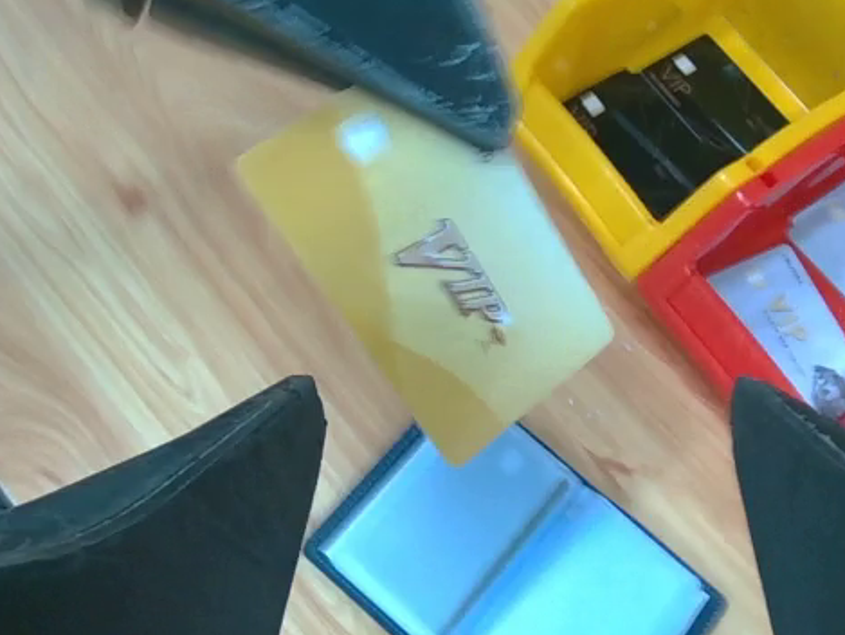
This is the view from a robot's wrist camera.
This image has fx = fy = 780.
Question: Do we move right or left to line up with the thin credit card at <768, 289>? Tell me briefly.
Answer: Right, no doubt.

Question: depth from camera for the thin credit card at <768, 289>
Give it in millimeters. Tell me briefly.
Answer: About 396 millimetres from the camera.

